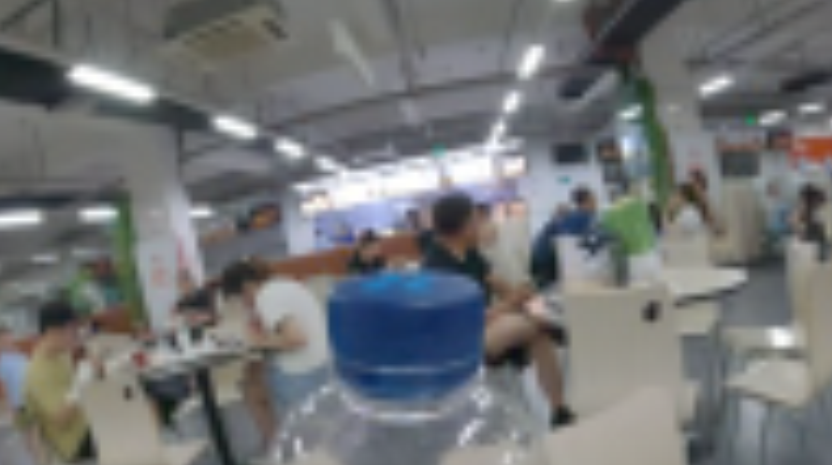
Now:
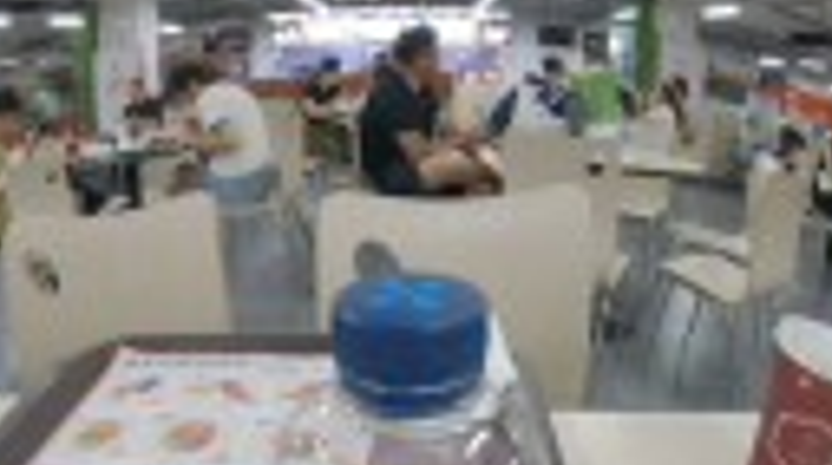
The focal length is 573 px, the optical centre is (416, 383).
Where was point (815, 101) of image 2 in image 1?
[821, 143]
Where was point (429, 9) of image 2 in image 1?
[445, 154]
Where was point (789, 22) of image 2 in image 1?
[778, 74]
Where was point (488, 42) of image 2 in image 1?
[507, 174]
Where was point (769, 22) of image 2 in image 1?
[761, 81]
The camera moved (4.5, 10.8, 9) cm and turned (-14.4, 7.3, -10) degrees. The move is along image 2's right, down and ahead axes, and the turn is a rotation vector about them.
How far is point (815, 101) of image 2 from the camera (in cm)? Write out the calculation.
Same point in image 1: (821, 143)
Lens distortion: too large to triangulate
Depth ≈ 537.4 cm
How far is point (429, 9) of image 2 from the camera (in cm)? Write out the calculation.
Same point in image 1: (445, 154)
Lens distortion: too large to triangulate
Depth ≈ 619.2 cm
